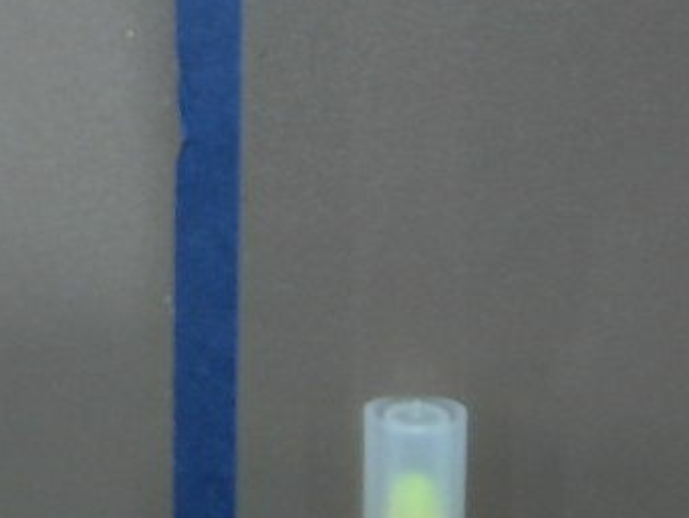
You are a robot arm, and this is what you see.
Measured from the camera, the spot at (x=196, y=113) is 143 millimeters away.
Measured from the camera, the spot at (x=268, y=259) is 148 millimeters away.
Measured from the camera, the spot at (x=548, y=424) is 154 millimeters away.
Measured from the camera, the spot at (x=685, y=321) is 151 millimeters away.
